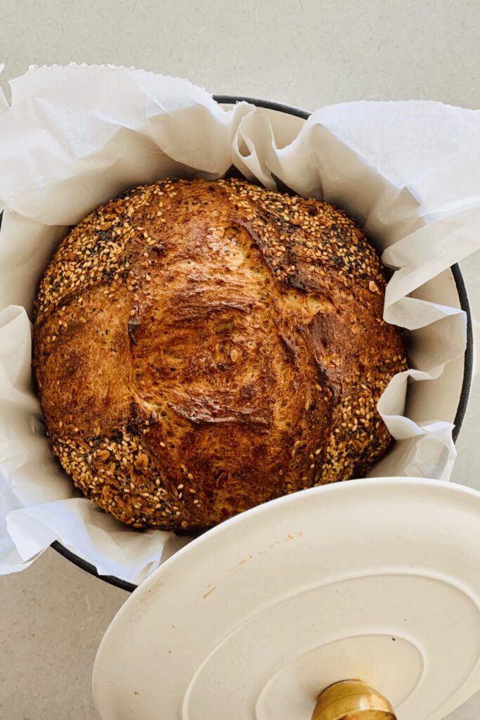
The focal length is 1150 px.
Can I get the width of the seeded crust @ (211,351)?
Options: 20 cm | 5 cm | 10 cm | 2 cm
20 cm

